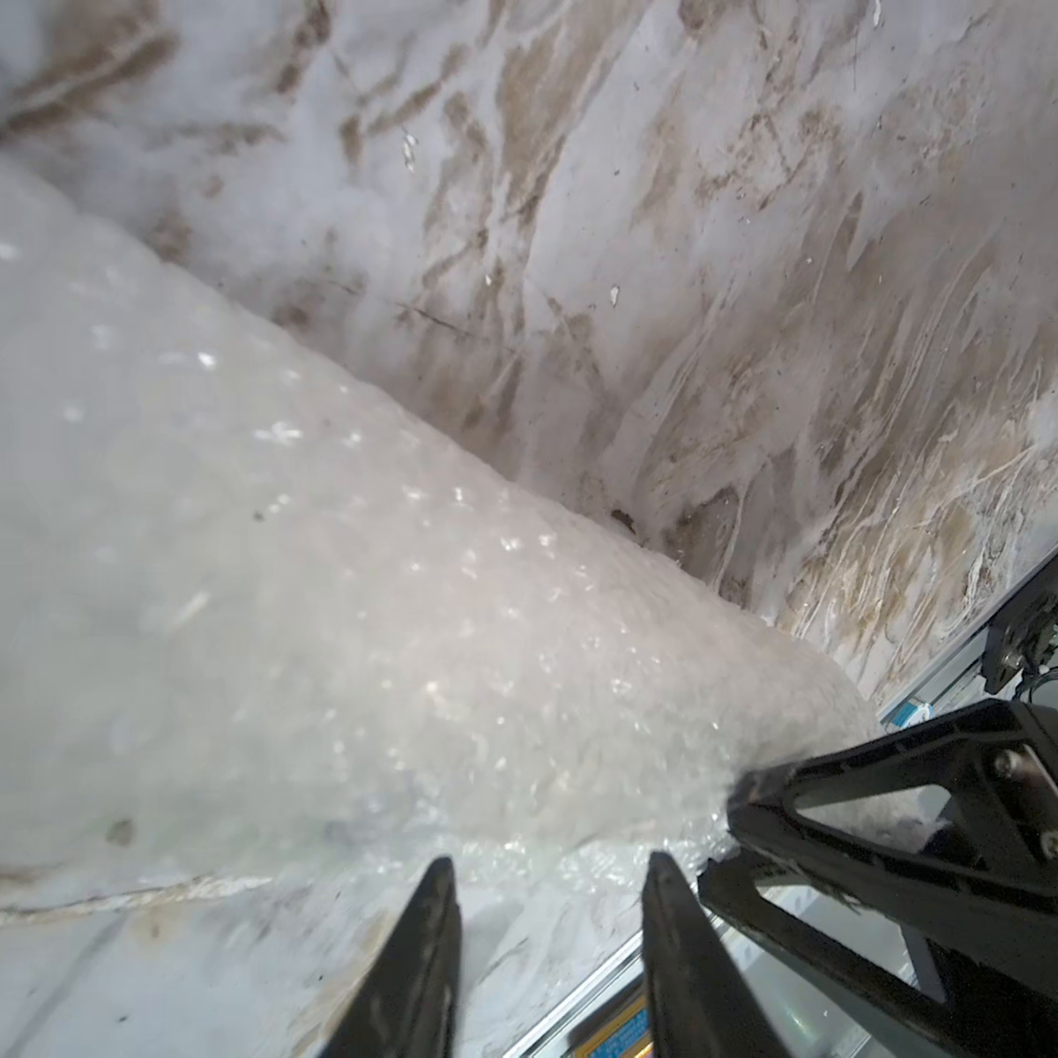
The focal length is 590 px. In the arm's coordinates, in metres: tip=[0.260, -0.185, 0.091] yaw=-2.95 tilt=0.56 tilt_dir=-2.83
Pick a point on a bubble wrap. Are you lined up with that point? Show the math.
Bubble wrap: at (138, 619)
Where the gripper would land: (494, 802)
Error right in the image ≈ -0.046 m
Error up in the image ≈ 0.045 m
Image right, in the arm's axes = (cos(yaw), sin(yaw)) = (cos(-2.95), sin(-2.95)) = (-0.982, -0.190)
Image up, in the arm's axes = (-sin(yaw), cos(yaw)) = (0.190, -0.982)
Move = error right × image right + error up × image up = -0.046 × (-0.982, -0.190) + 0.045 × (0.190, -0.982) = (0.054, -0.035) m
Target = tip + move = (0.260, -0.185) + (0.054, -0.035) = (0.314, -0.220) m
Distance to move = √(0.054² + (-0.035)²) = 0.064 m
Lined up (within 0.02 m)? 0.064 ≥ 0.02, so no
